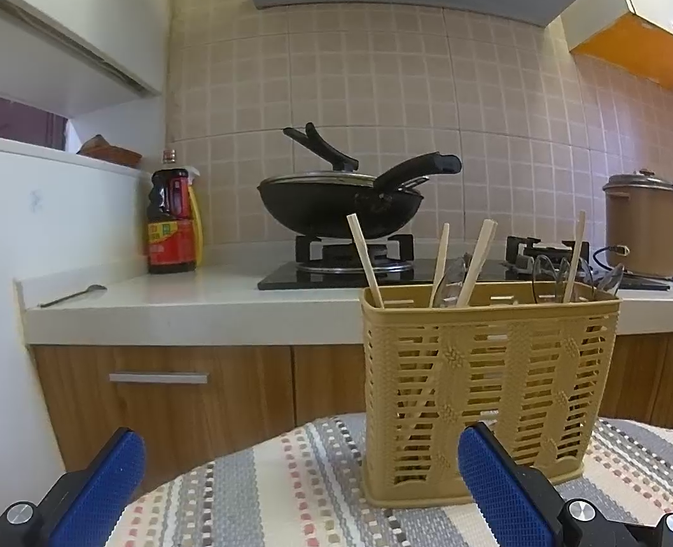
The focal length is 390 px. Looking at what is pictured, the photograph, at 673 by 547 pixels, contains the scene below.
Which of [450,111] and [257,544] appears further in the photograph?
[450,111]

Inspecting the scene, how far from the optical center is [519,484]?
7.3 cm

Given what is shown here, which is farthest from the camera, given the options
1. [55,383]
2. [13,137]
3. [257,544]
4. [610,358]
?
[13,137]

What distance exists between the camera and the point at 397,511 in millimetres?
233

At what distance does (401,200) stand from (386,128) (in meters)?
0.432

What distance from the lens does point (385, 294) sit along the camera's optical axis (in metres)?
0.281

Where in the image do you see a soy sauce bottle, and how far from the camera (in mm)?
[173, 221], 813 mm

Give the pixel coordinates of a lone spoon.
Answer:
(74, 295)

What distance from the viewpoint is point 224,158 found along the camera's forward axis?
98.8 centimetres

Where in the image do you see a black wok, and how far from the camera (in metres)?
(335, 199), 0.616 metres

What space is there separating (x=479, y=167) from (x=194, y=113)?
0.788 m

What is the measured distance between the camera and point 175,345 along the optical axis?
43.8 centimetres

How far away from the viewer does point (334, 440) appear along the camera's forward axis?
1.077 feet

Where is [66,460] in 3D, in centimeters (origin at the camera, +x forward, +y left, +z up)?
(46.7, 43.4, -29.2)

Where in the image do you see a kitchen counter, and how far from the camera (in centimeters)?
[201,301], 43.6 centimeters

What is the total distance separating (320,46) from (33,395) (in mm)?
1047

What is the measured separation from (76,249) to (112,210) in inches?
6.11

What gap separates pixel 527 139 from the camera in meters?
0.989

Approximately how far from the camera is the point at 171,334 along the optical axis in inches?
16.91

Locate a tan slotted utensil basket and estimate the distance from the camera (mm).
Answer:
(488, 390), 222 mm

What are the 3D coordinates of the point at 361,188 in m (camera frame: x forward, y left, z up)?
(0.593, -0.040, 0.131)

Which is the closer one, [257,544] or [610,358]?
[257,544]
